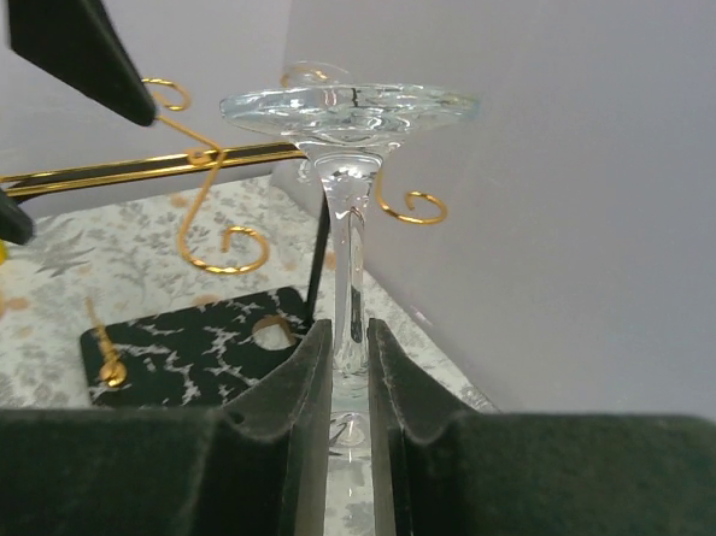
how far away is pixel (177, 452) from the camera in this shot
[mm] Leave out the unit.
32
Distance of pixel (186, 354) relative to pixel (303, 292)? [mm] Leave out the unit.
192
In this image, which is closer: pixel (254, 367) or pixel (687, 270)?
pixel (687, 270)
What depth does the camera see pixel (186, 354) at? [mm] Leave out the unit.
524
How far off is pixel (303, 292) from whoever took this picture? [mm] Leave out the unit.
665
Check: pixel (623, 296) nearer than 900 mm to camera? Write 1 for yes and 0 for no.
1
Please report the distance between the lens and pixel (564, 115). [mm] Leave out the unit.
457
